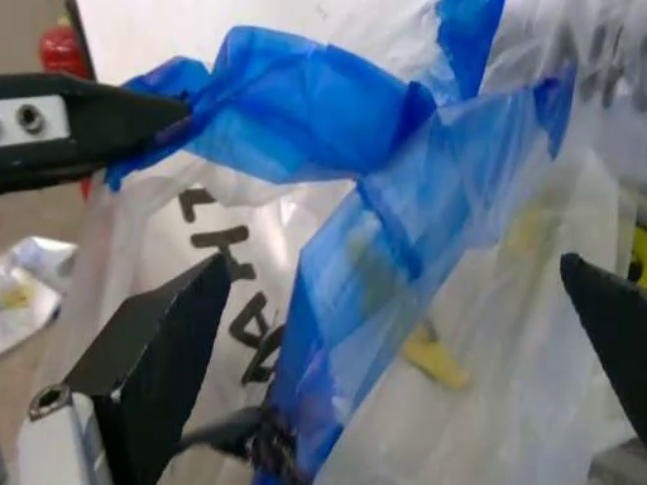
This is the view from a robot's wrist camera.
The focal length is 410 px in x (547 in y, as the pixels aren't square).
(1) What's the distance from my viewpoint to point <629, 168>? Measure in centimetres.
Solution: 19.9 cm
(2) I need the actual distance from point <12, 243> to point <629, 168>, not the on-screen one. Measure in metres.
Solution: 1.359 m
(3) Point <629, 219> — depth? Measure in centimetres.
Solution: 20.3 cm
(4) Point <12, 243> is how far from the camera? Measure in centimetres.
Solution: 113.9 cm
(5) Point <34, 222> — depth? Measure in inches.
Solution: 47.4 in
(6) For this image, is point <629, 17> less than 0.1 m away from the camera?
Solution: nope
